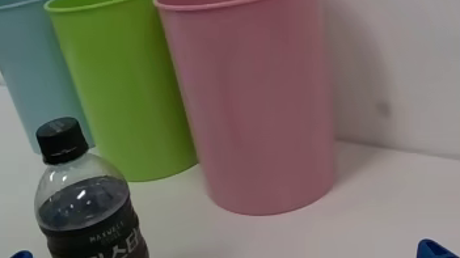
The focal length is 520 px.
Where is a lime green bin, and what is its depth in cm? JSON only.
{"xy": [115, 49], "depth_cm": 56.0}
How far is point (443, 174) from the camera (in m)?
0.535
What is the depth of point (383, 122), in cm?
59.6
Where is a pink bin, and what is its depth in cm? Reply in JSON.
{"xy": [253, 72], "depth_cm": 46.1}
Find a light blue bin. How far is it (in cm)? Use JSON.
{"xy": [25, 46], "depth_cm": 66.9}
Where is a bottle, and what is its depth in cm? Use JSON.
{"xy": [91, 225], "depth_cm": 35.3}
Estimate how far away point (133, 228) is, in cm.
38.2
